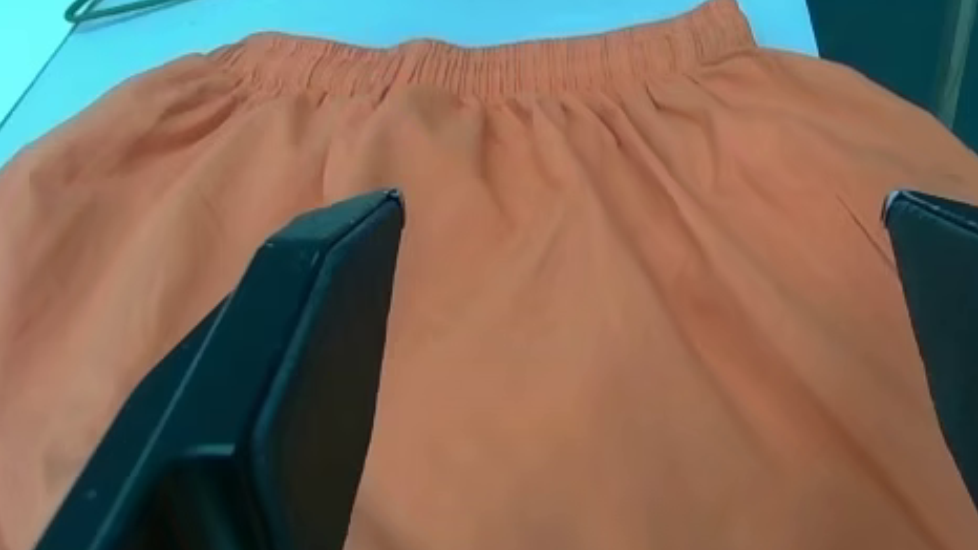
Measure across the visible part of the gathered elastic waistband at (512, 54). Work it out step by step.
True span ≈ 21.1 cm
Edge pixels: (239, 77), (750, 35)
Span in the image = √((750 − 239)² + (77 − 35)²) = 513 px
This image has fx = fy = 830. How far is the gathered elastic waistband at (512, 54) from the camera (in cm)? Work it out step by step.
Depth = focal length × true span ÷ span in the image = 830 × 21.1 ÷ 513 = 34.1 cm
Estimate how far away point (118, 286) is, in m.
0.273
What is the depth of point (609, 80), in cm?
31.5
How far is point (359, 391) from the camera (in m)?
0.084
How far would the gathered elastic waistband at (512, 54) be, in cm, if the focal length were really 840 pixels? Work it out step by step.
Depth = focal length × true span ÷ span in the image = 840 × 21.1 ÷ 513 = 34.5 cm
